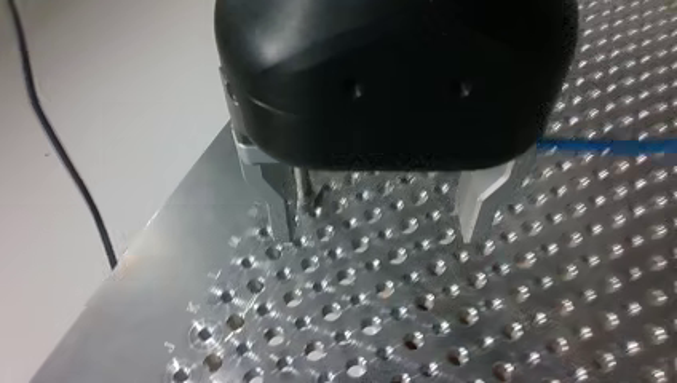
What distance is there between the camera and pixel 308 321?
22.7 cm

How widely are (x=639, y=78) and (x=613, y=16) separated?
74mm

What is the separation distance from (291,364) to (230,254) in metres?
0.067

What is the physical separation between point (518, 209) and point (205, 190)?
0.174 m

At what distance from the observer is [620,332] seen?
8.63 inches

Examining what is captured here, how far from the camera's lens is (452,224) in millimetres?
257

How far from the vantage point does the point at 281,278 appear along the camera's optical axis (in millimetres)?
241

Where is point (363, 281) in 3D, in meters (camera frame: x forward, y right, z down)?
(0.239, 0.009, 0.037)

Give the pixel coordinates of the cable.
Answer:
(607, 147)

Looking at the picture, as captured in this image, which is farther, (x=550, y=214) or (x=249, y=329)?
(x=550, y=214)

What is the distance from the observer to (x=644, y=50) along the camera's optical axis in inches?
13.42

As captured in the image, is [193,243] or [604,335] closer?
[604,335]

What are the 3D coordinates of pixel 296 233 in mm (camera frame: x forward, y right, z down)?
(257, -25, 14)

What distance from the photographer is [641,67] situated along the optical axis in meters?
0.330

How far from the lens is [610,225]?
0.253 meters

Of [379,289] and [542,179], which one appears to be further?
[542,179]

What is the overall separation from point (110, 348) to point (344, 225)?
12.5cm

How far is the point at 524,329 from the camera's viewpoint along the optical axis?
0.727ft
